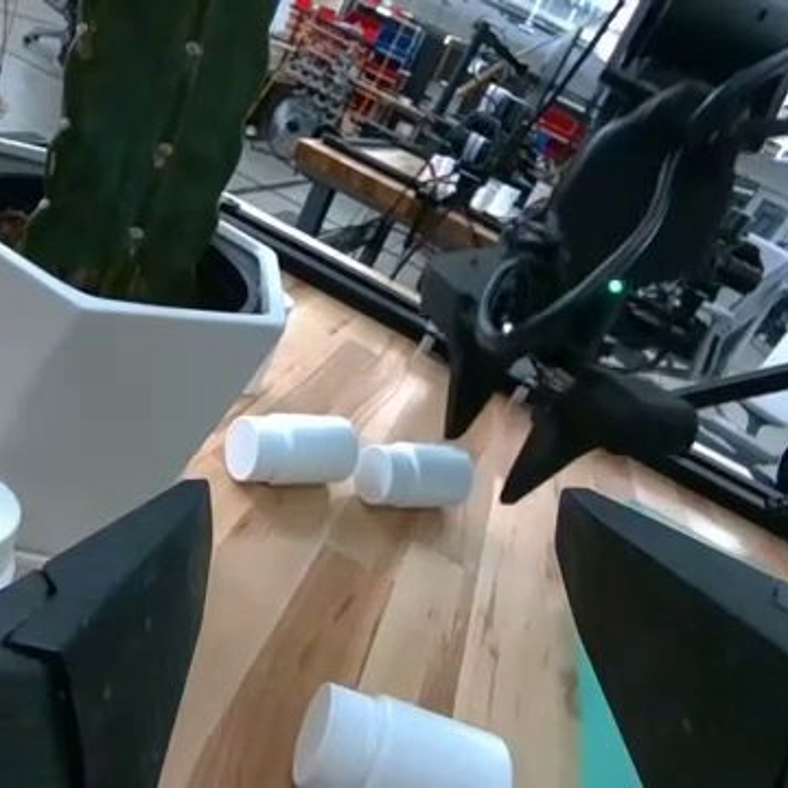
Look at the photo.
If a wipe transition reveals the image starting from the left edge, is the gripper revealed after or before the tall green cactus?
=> after
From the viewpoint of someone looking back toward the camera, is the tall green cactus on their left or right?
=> right
